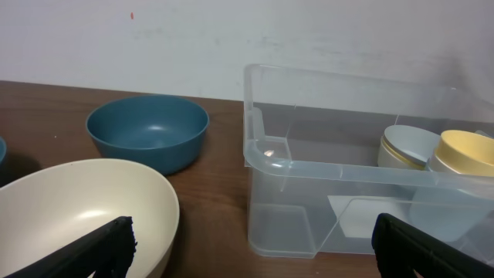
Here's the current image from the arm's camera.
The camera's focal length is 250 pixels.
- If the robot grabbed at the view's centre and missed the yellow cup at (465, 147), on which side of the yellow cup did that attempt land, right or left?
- left
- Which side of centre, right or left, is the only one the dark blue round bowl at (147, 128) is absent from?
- right
